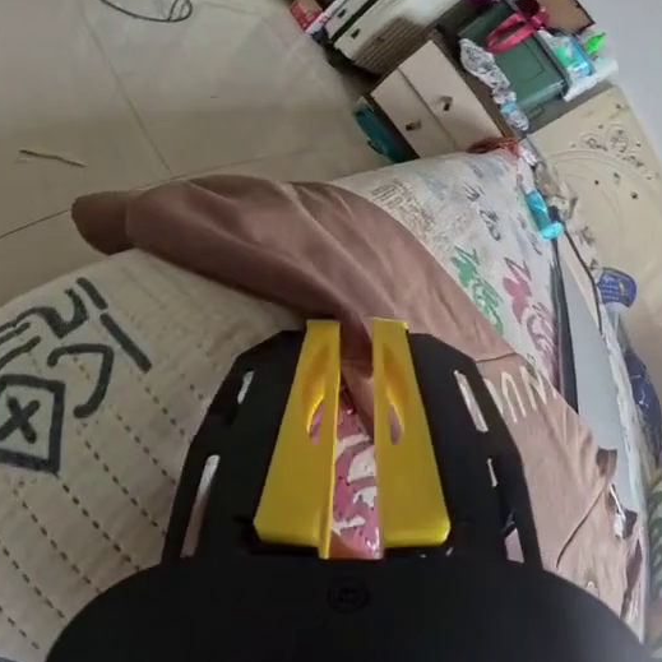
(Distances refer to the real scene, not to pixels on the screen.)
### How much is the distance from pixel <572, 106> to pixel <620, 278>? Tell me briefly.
Best guess: 3.6 feet.

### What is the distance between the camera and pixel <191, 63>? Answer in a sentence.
I'd say 3.3 feet.

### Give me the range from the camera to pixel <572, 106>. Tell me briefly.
5.0 feet from the camera.

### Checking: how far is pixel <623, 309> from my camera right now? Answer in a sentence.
It's about 6.1 feet away.

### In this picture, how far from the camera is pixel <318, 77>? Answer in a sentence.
I'd say 5.0 feet.

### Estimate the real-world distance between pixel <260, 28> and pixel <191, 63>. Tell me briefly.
Roughly 2.3 feet in a straight line.

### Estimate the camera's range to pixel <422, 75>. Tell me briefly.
About 4.6 feet from the camera.

